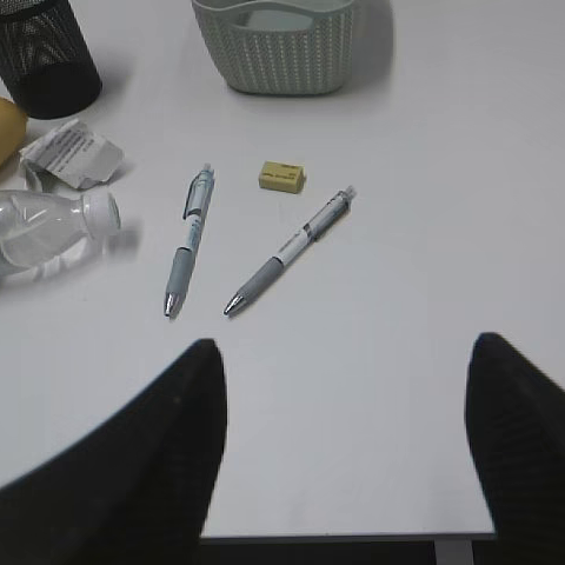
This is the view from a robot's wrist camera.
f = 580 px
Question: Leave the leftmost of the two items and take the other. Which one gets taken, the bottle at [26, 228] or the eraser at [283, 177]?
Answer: The eraser

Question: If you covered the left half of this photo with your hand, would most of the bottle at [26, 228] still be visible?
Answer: No

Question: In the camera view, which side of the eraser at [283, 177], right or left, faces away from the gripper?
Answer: Left

